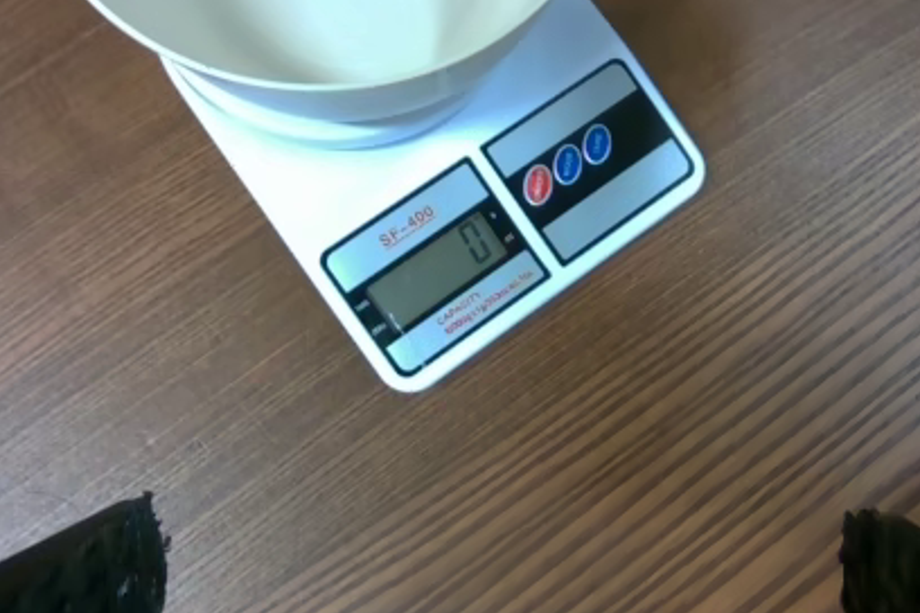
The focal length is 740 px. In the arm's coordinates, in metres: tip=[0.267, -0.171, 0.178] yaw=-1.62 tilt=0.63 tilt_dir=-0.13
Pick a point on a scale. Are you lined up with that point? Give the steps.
Scale: at (445, 226)
Spot straight below the gripper: (487, 458)
Offset right in the picture ≈ -0.017 m
Offset up in the picture ≈ 0.085 m
Picture right, in the arm's axes = (cos(yaw), sin(yaw)) = (cos(-1.62), sin(-1.62)) = (-0.049, -0.999)
Picture up, in the arm's axes = (-sin(yaw), cos(yaw)) = (0.999, -0.049)
Move = offset right × picture right + offset up × picture up = -0.017 × (-0.049, -0.999) + 0.085 × (0.999, -0.049) = (0.086, 0.013) m
New position = tip + move = (0.267, -0.171) + (0.086, 0.013) = (0.353, -0.158) m
Length of the move = √(0.086² + 0.013²) = 0.087 m
Lined up (within 0.02 m)? 0.087 ≥ 0.02, so no
